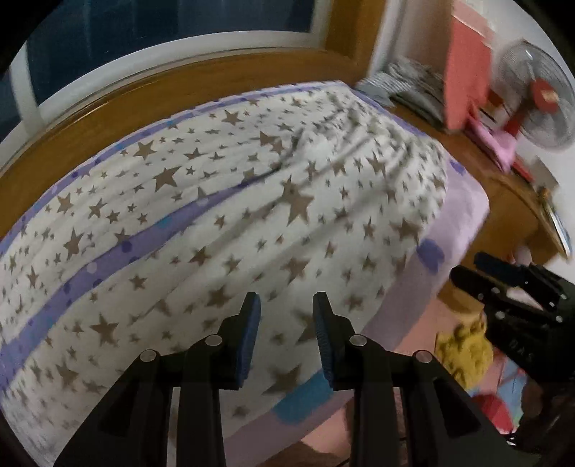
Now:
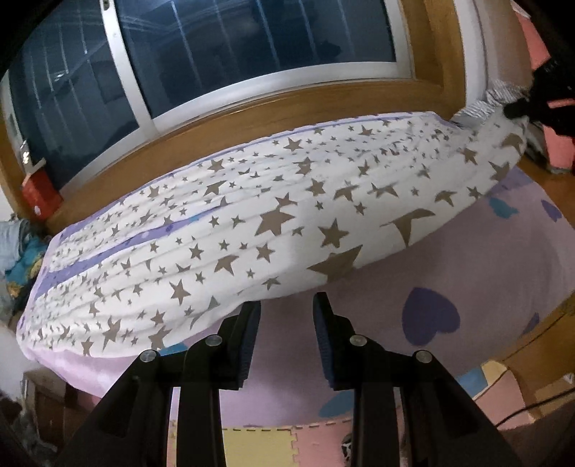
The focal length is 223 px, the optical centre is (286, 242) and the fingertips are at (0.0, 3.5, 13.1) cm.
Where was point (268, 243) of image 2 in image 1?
[309, 235]
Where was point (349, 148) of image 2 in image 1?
[294, 121]
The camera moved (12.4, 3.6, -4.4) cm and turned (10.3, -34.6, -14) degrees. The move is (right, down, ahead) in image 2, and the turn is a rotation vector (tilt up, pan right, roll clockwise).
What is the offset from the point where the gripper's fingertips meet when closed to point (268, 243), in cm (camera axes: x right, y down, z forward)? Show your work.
Match in image 1: (309, 235)
Lens distortion: small
Corrected for the turn = (309, 235) rotated by (-10.3, 34.6, 14) degrees = (472, 309)
Disparity in x = 472 − 268 = 204 px
Pixels from centre = 472 − 286 = 186 px
Depth = (focal length × move right − pixels from centre × move ahead) ÷ disparity = (223 × 12.4 − 186 × (-4.4)) ÷ 204 = (2765.2 − (-818.4)) ÷ 204 = 3583.6 ÷ 204 = 17.6 cm
Right of the camera = (x − centre x) × depth ÷ focal length = (268 − 286) × 17.6 ÷ 223 = -1.4 cm
Down from the camera = (y − centre y) × depth ÷ focal length = (243 − 242) × 17.6 ÷ 223 = 0.1 cm
Offset = (right, down, depth) − fingertips = (-1.4, 0.1, 17.6) − (0.0, 3.5, 13.1) = (-1.4, -3.4, 4.5) cm
Between the fingers? no
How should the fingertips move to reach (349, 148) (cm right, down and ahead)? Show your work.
Match in image 1: (294, 121)
Lens distortion: large, but it mostly cancels out here
Corrected for the turn = (294, 121) rotated by (-10.3, 34.6, 14) degrees = (476, 169)
Disparity in x = 476 − 349 = 127 px
Pixels from centre = 476 − 286 = 190 px
Depth = (focal length × move right − pixels from centre × move ahead) ÷ disparity = (223 × 12.4 − 190 × (-4.4)) ÷ 127 = (2765.2 − (-836)) ÷ 127 = 3601.2 ÷ 127 = 28.4 cm
Right of the camera ≈ 8.7 cm
Down from the camera ≈ -13.1 cm
Offset = (right, down, depth) − fingertips = (8.7, -13.1, 28.4) − (0.0, 3.5, 13.1) = (8.7, -16.6, 15.3) cm
Between the fingers? no
